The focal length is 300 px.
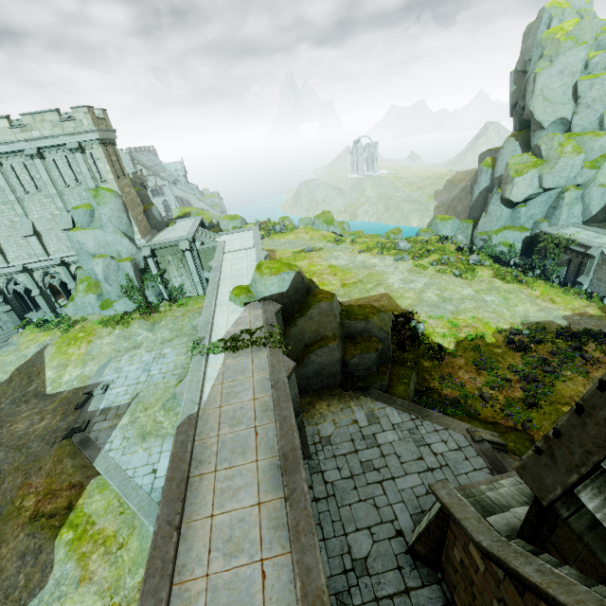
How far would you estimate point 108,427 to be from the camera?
17750 mm

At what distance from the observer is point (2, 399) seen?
22.2 metres

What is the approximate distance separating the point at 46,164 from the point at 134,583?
2903cm

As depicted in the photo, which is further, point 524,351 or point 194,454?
point 524,351

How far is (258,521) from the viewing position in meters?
8.04

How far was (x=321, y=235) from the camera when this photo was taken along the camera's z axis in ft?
141

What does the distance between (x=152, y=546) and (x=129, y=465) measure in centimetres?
953

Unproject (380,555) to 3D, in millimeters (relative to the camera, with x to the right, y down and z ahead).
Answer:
(2788, 9115, 10945)

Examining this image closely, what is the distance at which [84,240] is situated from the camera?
1006 inches

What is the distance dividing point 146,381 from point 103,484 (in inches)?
261

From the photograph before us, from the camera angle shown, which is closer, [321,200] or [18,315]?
[18,315]

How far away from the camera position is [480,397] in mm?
17438

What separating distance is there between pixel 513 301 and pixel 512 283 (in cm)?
218

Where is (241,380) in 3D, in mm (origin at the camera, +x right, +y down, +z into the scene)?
(-2578, 3257, 12789)

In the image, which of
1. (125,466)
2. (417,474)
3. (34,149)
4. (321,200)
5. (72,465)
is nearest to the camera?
(417,474)

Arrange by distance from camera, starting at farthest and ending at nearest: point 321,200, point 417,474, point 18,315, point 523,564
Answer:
point 321,200 > point 18,315 > point 417,474 > point 523,564

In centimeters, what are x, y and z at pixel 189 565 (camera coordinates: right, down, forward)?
(-276, 641, 739)

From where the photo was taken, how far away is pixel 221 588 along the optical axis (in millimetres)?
6938

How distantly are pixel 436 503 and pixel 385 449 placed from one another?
16.4 ft

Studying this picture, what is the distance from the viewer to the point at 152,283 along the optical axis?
29.2 meters

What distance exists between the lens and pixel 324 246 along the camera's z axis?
128 feet

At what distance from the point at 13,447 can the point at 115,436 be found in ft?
24.1

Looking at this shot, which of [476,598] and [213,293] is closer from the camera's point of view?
[476,598]
